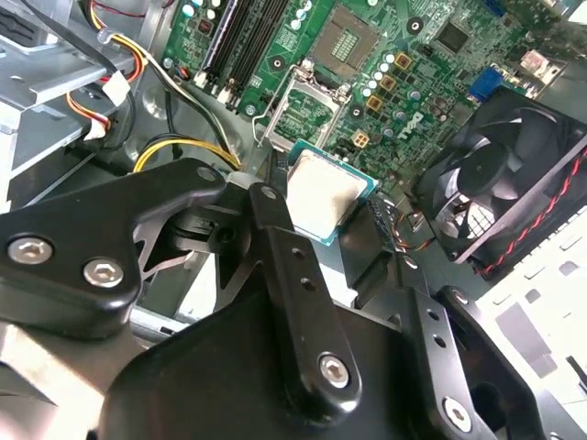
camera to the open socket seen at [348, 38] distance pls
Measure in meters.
~0.271 meters
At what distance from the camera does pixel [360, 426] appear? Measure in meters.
~0.063 meters
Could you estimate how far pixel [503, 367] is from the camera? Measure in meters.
~0.094 meters
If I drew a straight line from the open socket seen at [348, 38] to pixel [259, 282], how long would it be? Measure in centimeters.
~24.2 centimeters
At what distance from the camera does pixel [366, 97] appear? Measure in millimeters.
~295 millimeters
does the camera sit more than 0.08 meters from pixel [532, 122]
Yes
